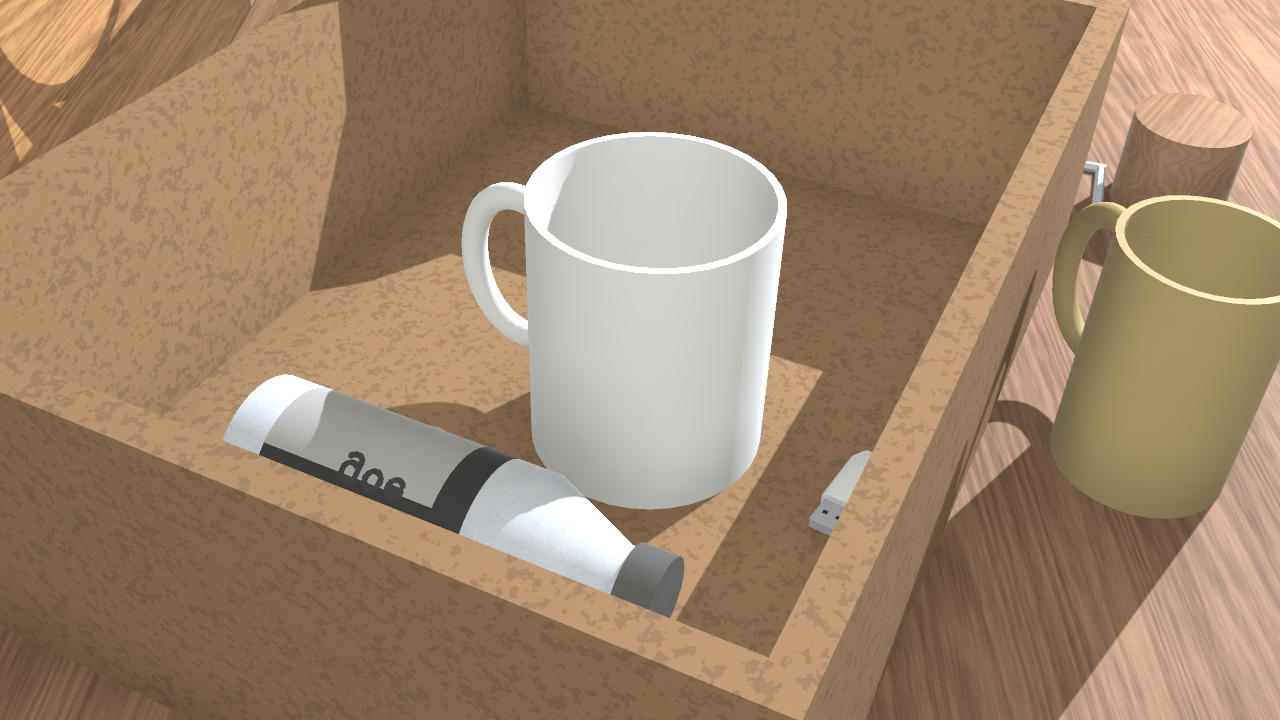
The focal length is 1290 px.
Q1. What's the camera-distance offset of the cylinder located at <1180, 149> beyond the mug located at <1165, 350> (cm)?
A1. 17.1 centimeters.

Q2. What's the camera-distance offset of the spot at pixel <220, 145> beyond the spot at pixel <851, 566> (cm)?
A2. 18.9 centimeters.

Q3. What's the camera-distance offset of the spot at pixel <1010, 91> beyond the spot at pixel <15, 526> (cm)?
A3. 20.2 centimeters.

Q4. please estimate depth for the spot at pixel <491, 393>
I need it in cm.
A4. 51.6 centimeters.

Q5. Looking at this photo, what's the depth of the spot at pixel <315, 680> (cm)?
A5. 34.6 centimeters.

